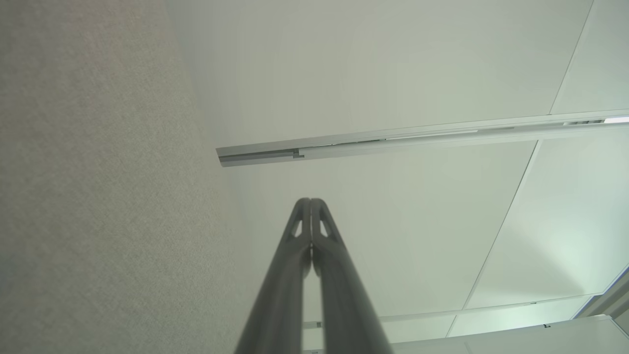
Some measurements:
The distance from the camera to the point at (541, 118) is 76.3cm.
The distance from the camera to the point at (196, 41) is 55.0cm.
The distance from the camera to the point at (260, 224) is 88.3cm.
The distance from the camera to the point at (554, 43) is 64.7cm.
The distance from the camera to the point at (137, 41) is 21.2cm.
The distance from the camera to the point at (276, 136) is 70.2cm.
